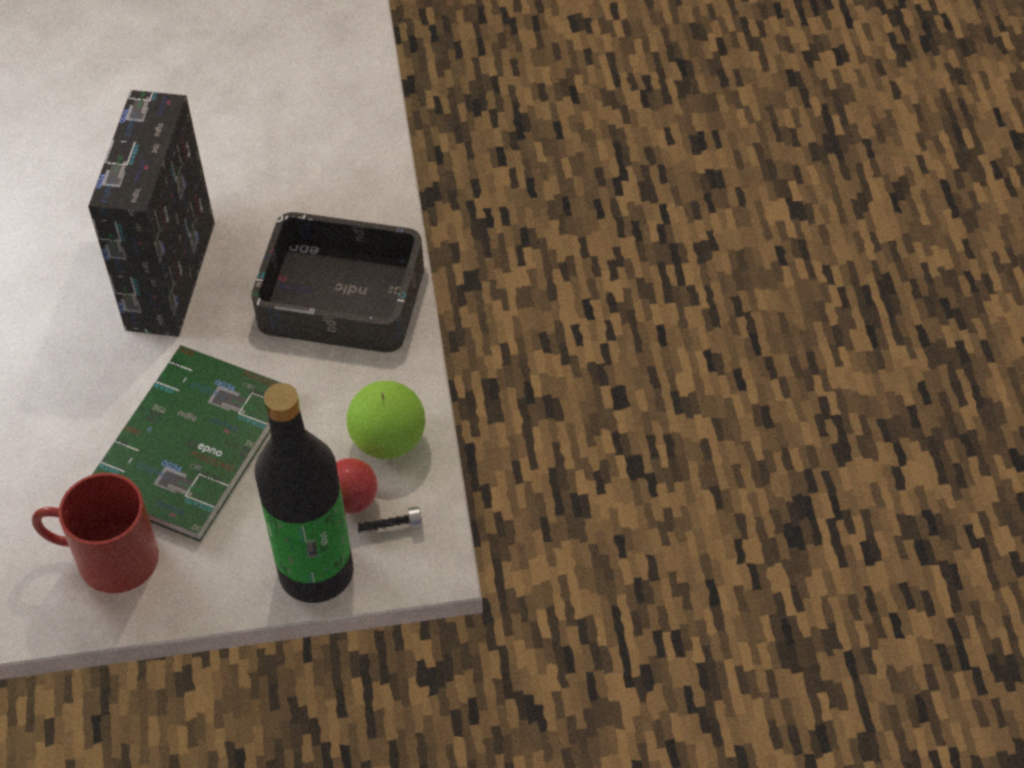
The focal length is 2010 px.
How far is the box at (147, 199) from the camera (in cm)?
216.0
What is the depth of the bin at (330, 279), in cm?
217.3
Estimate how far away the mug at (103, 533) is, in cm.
202.7
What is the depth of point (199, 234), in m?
2.221
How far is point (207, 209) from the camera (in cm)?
224.1
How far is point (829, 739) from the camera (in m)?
2.919
